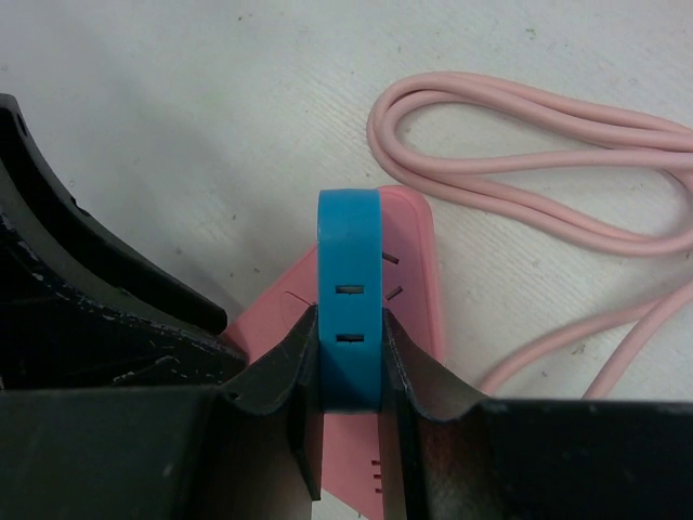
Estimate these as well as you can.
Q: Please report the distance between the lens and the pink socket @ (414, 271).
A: 6.1 inches.
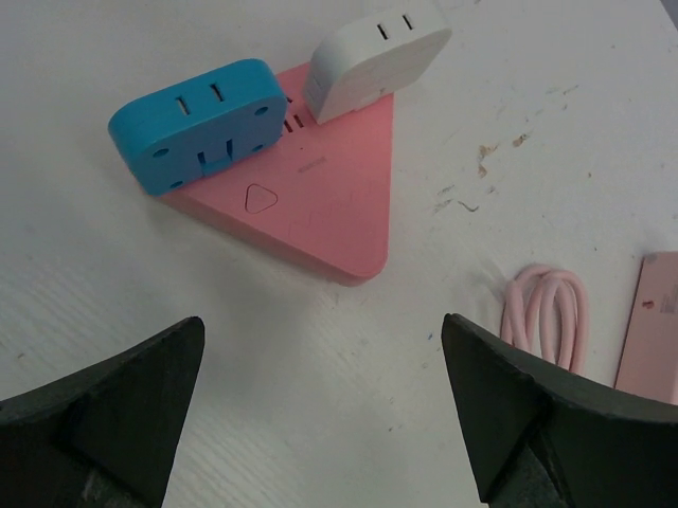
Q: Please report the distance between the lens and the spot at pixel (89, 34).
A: 8.4 inches.
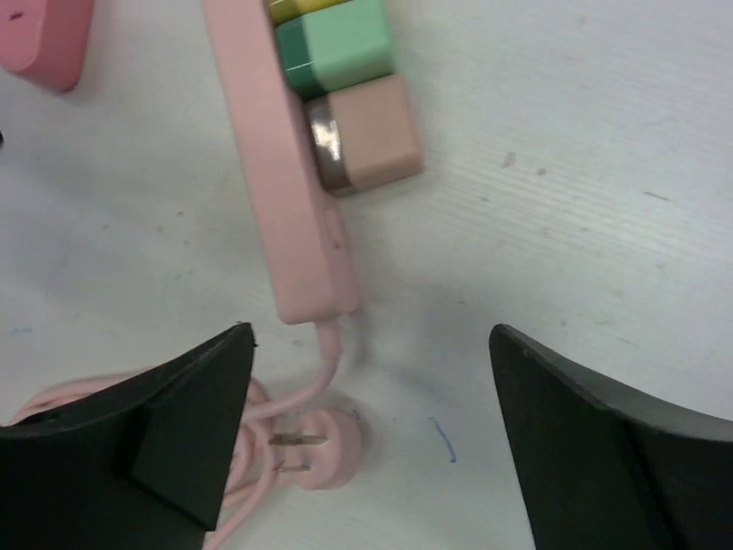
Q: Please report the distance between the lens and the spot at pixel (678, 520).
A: 2.4 inches.
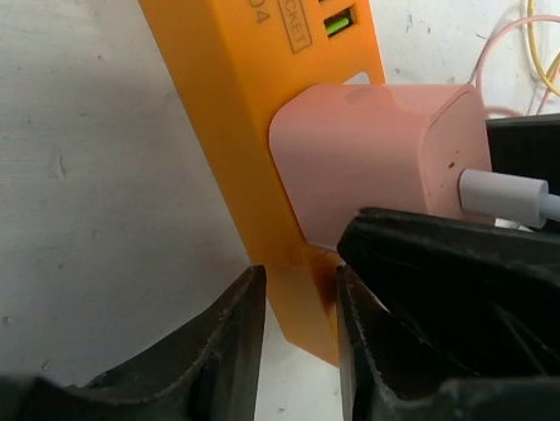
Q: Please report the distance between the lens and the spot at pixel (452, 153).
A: 3.7 inches.
